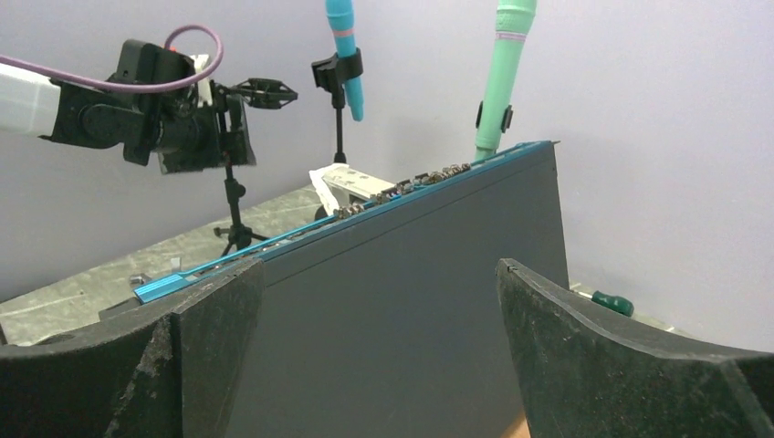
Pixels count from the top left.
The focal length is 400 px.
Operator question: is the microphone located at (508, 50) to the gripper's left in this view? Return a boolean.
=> False
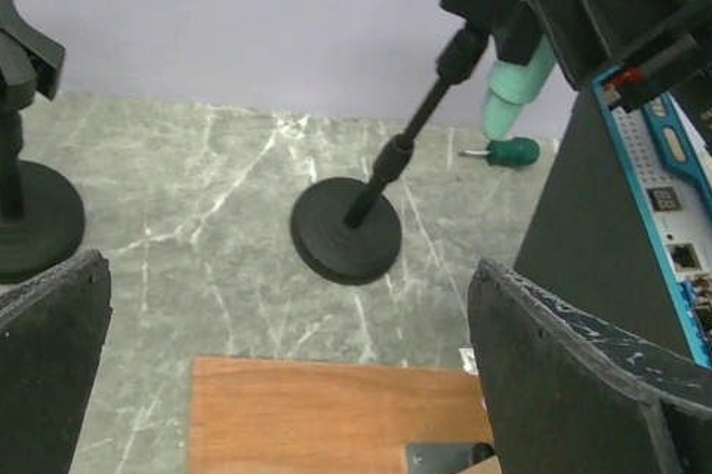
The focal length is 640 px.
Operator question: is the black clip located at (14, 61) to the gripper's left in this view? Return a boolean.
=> True
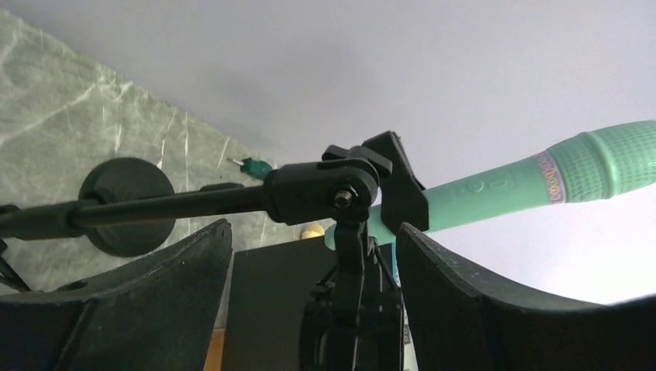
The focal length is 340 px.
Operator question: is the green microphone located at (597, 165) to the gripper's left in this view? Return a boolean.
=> False
